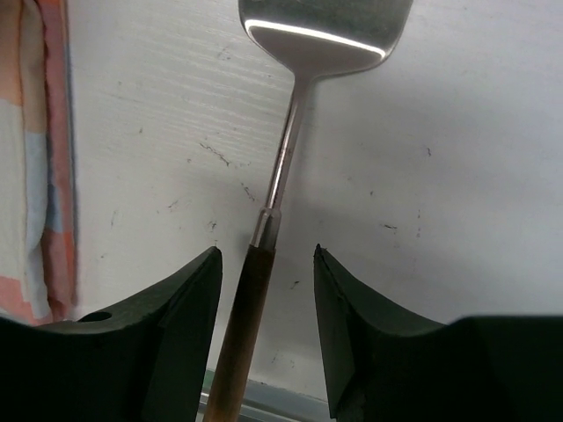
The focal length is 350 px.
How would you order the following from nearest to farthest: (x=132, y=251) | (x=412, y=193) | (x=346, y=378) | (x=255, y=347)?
(x=346, y=378), (x=412, y=193), (x=132, y=251), (x=255, y=347)

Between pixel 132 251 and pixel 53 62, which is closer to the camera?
pixel 53 62

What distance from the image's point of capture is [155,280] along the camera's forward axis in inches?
7.47

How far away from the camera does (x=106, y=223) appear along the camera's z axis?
176 mm

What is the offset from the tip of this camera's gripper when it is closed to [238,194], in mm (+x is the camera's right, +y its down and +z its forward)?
(-13, -26, 10)

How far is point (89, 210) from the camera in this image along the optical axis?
0.571ft

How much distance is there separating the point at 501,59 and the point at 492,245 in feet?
0.254

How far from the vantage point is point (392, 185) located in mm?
146

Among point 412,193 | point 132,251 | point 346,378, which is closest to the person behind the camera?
point 346,378

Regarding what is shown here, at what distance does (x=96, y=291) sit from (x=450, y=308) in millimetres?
195

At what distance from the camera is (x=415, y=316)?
7.7cm

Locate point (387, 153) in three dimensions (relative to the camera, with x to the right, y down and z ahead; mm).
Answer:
(43, -26, 140)

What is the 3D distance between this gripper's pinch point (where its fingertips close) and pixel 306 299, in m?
0.046

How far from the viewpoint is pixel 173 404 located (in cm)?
8.3

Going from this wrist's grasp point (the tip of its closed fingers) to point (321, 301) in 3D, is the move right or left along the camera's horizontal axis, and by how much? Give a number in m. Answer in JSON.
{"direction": "right", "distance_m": 0.020}

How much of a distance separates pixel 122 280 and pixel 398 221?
151 mm

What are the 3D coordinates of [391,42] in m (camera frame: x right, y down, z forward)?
(0.038, -0.061, 0.119)

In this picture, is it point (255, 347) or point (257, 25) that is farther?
point (255, 347)

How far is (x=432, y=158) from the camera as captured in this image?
0.139 m

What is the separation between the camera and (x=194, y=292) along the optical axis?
10.1cm

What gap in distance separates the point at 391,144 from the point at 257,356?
0.475ft

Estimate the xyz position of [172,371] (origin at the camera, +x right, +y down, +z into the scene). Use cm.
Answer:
(-2.6, 3.7, 8.2)

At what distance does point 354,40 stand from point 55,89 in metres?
0.123

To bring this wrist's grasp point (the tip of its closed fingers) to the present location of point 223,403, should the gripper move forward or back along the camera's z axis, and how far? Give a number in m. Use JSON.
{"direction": "back", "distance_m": 0.032}

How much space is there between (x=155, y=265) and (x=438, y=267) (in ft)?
0.472

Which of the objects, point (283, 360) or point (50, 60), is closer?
point (50, 60)

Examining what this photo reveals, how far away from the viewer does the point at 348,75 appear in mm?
129
